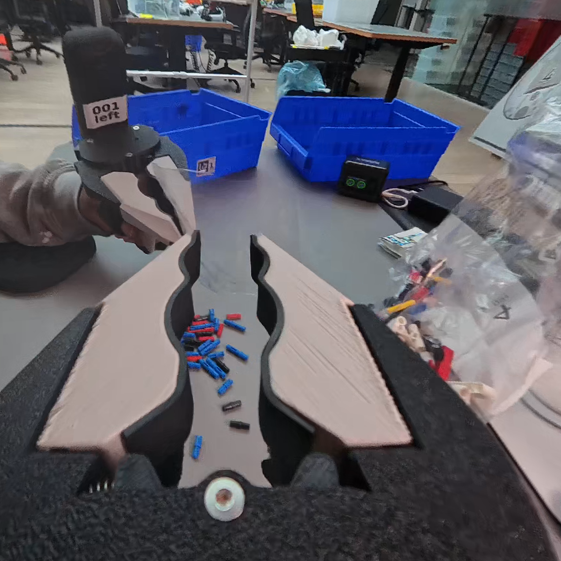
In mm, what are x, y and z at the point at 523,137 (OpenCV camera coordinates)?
(160, -98, 266)

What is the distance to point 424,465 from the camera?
65 mm

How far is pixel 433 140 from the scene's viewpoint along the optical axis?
693 millimetres

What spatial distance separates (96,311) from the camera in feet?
0.286

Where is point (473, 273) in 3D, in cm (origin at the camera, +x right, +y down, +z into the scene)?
(13.6, -0.6, 28.4)

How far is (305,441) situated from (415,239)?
1.681 feet

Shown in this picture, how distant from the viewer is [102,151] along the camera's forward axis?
28.3cm

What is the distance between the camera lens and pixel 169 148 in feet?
1.000

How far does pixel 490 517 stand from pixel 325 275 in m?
0.399

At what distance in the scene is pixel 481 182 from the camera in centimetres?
30.9

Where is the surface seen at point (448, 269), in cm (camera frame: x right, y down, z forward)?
(13.0, -1.0, 30.8)

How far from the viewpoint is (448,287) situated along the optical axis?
307mm

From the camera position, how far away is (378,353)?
0.282 feet

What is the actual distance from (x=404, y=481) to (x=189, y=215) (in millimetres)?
234

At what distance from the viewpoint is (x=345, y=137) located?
0.623m
